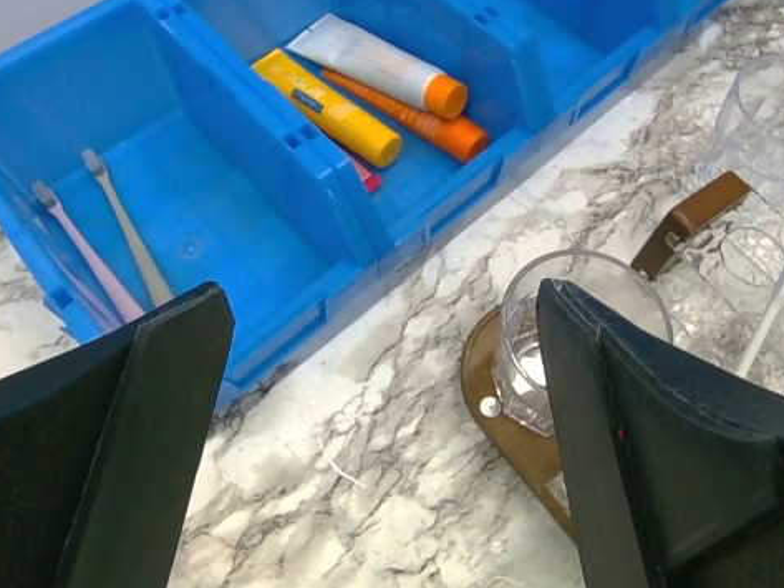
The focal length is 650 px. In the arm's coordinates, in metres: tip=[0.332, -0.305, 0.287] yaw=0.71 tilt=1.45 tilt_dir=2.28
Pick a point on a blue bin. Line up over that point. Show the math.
Blue bin: pixel (229, 196)
Going straight down, the gripper lands at: (381, 499)
Offset right in the image ≈ -0.114 m
Offset up in the image ≈ 0.201 m
Image right, in the arm's axes = (cos(yaw), sin(yaw)) = (cos(0.71), sin(0.71)) = (0.758, 0.652)
Image up, in the arm's axes = (-sin(yaw), cos(yaw)) = (-0.652, 0.758)
Move = offset right * image right + offset up * image up = -0.114 * (0.758, 0.652) + 0.201 * (-0.652, 0.758) = (-0.217, 0.078) m
Target = tip + move = (0.332, -0.305) + (-0.217, 0.078) = (0.115, -0.227) m
Length of the move = sqrt((-0.217)^2 + 0.078^2) = 0.231 m
Lined up already (within 0.02 m)? 0.231 >= 0.02, so no
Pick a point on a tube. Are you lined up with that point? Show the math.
Tube: pixel (335, 43)
Going straight down, the gripper lands at: (381, 499)
Offset right in the image ≈ -0.045 m
Offset up in the image ≈ 0.333 m
Image right, in the arm's axes = (cos(yaw), sin(yaw)) = (cos(0.71), sin(0.71)) = (0.758, 0.652)
Image up, in the arm's axes = (-sin(yaw), cos(yaw)) = (-0.652, 0.758)
Move = offset right * image right + offset up * image up = -0.045 * (0.758, 0.652) + 0.333 * (-0.652, 0.758) = (-0.251, 0.223) m
Target = tip + move = (0.332, -0.305) + (-0.251, 0.223) = (0.081, -0.082) m
Length of the move = sqrt((-0.251)^2 + 0.223^2) = 0.336 m
Lined up (within 0.02 m)? 0.336 >= 0.02, so no
